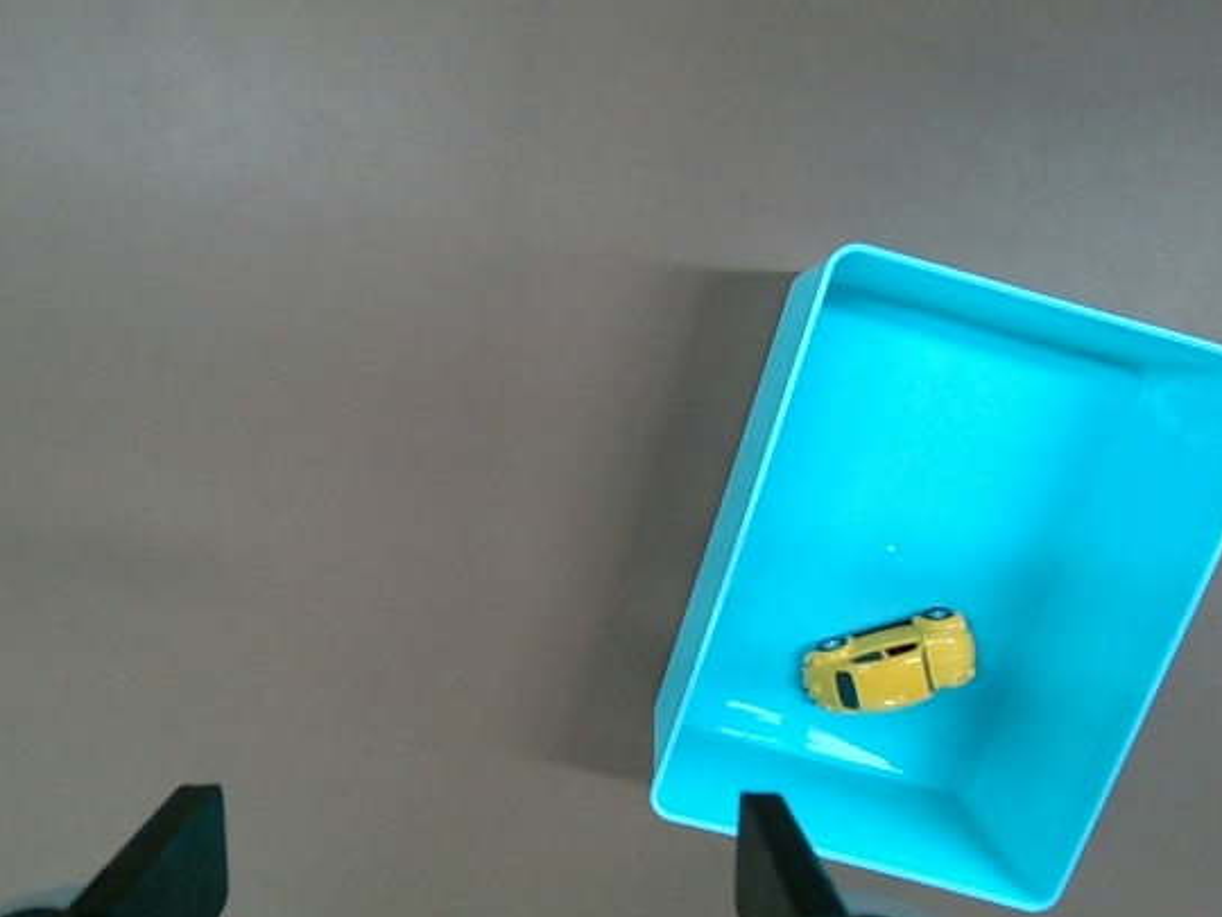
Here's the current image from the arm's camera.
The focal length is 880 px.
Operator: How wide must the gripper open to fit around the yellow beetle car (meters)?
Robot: 0.050 metres
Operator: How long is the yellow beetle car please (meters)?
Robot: 0.102 metres
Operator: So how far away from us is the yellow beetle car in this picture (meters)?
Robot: 0.529 metres
